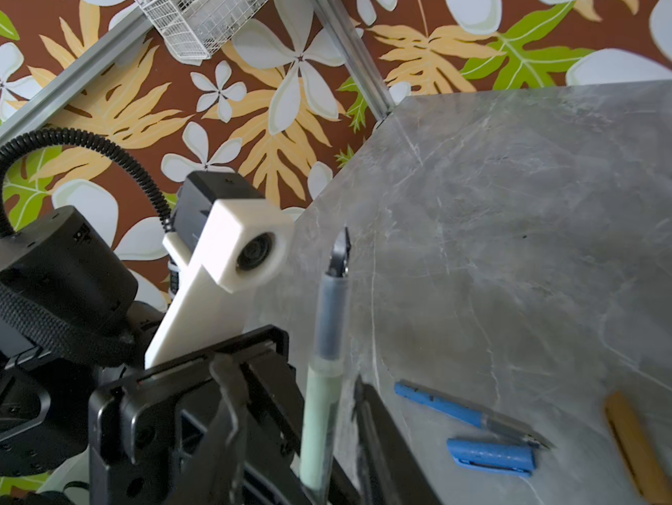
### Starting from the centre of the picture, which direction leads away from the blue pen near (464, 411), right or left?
Left

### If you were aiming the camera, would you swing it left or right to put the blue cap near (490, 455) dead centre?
Right

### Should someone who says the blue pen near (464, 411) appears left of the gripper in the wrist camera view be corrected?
Yes

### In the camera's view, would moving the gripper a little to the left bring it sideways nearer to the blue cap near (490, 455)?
No

